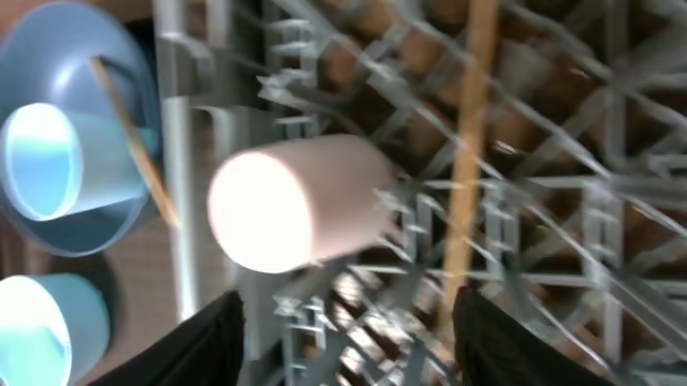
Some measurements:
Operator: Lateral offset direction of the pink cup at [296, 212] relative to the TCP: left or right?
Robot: left
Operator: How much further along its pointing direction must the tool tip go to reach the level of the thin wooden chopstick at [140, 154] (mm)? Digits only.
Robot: 159
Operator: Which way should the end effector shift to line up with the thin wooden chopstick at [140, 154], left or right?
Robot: left
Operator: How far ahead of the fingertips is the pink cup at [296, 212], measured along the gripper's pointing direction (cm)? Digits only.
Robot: 5.6
